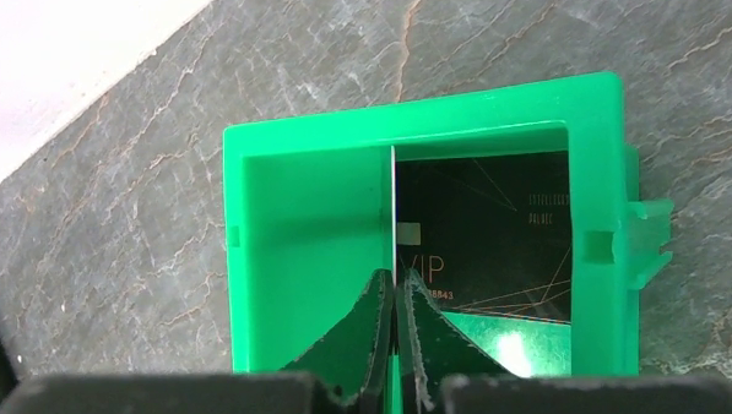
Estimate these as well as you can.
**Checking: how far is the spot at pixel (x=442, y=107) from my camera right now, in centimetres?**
about 13.0cm

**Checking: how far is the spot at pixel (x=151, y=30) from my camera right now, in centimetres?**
about 31.7cm

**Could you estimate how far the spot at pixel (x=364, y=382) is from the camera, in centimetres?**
about 7.3cm

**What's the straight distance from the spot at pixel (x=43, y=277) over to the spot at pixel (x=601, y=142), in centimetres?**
about 44.8cm

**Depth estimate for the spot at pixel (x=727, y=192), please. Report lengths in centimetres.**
about 15.3cm

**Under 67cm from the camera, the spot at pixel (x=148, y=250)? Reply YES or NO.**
YES

